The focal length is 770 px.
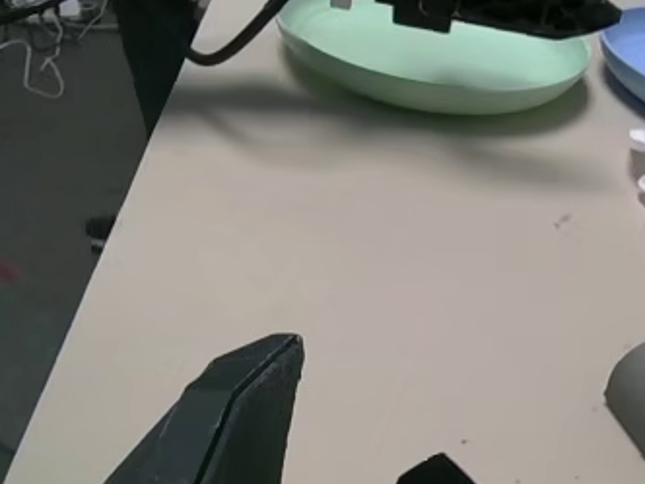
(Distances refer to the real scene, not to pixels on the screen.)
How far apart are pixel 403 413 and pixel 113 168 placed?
1605 millimetres

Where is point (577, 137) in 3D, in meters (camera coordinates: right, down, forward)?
(0.143, -0.059, 0.423)

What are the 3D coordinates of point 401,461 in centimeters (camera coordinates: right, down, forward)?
(2.4, 6.6, 23.0)

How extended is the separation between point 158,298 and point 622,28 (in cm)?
39.7

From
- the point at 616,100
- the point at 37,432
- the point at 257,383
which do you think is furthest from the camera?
the point at 616,100

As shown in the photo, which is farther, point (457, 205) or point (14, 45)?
point (14, 45)

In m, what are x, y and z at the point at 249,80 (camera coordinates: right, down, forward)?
(-0.038, -0.088, 0.440)

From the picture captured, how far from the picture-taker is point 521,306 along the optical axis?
296mm

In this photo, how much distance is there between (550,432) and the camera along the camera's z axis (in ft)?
0.798

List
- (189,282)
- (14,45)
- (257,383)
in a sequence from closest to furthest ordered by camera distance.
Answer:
(257,383)
(189,282)
(14,45)

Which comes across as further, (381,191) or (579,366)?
(381,191)

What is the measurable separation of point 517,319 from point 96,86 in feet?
6.406

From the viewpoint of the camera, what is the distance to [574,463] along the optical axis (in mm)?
234

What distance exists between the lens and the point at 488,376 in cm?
26.3

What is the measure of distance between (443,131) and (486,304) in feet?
0.473

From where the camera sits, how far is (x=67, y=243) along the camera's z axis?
1.530 m

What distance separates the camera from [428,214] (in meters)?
0.343

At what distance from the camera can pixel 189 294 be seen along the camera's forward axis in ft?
0.934

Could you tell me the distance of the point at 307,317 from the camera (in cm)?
28.0

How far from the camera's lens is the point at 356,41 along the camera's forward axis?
1.617 feet

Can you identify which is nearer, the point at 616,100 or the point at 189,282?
the point at 189,282

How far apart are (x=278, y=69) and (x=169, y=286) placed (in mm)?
207

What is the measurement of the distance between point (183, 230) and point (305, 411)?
0.343ft
